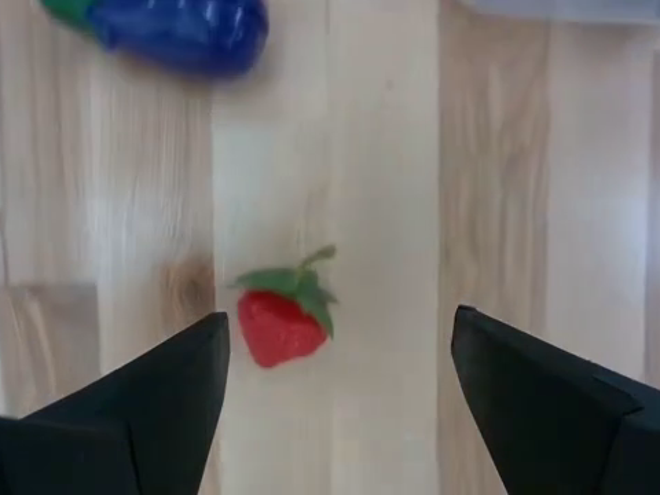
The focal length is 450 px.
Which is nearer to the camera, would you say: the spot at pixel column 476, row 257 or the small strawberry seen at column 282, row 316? The small strawberry seen at column 282, row 316
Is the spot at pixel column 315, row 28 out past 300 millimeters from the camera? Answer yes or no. No
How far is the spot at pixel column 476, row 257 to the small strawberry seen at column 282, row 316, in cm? Roughly 8.6 centimeters
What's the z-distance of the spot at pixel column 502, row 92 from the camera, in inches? Roughly 7.1 inches
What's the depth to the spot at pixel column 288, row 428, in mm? Roughly 173 millimeters
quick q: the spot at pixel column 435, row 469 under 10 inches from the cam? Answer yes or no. Yes
